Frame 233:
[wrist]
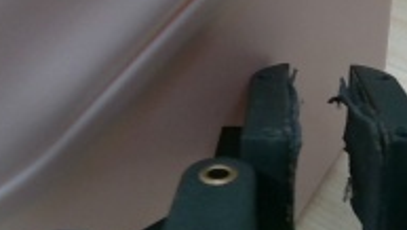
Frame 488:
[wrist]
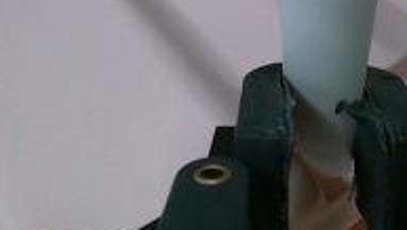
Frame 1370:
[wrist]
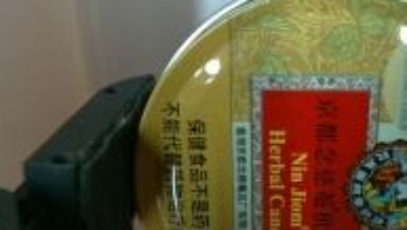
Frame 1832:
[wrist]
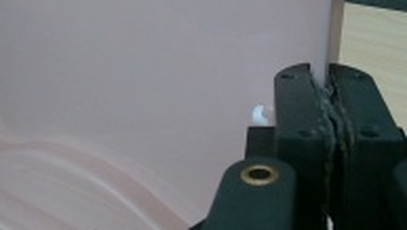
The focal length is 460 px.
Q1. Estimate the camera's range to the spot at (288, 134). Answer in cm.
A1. 7.9

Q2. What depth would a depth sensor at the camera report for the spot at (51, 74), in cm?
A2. 21.2

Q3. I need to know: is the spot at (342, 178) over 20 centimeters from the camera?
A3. no

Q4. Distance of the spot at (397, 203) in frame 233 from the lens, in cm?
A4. 7.5

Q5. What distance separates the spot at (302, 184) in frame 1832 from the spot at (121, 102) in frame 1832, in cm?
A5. 12.9

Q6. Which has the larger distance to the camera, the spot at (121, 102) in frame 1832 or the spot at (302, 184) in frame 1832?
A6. spot at (121, 102) in frame 1832

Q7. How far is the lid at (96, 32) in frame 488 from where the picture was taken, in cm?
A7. 16.3

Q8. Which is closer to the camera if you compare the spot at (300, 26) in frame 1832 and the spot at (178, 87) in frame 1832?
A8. spot at (300, 26) in frame 1832

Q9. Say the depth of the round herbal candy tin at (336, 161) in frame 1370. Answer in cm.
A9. 6.7

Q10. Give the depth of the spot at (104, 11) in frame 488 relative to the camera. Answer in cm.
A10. 17.0

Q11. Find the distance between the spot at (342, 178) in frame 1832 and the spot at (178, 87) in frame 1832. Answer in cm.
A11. 10.7

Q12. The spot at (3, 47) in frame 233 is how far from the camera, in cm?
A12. 6.8

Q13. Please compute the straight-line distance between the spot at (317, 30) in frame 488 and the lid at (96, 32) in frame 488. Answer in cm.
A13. 10.3

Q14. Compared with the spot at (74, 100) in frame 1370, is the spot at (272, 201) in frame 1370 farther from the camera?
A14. no

